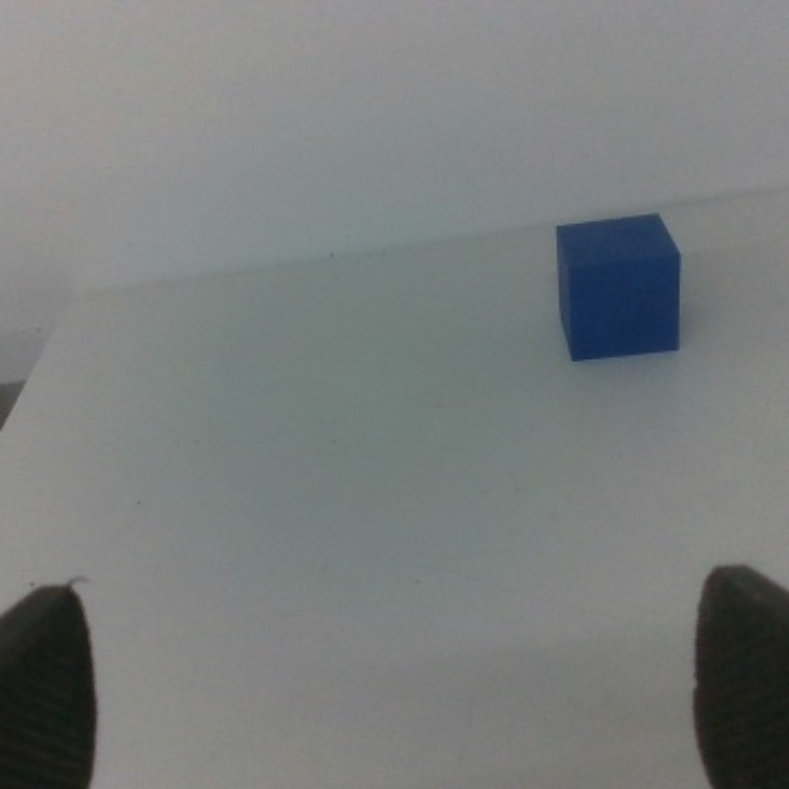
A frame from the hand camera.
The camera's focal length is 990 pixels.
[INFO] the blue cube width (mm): 51
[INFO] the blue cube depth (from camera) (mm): 446
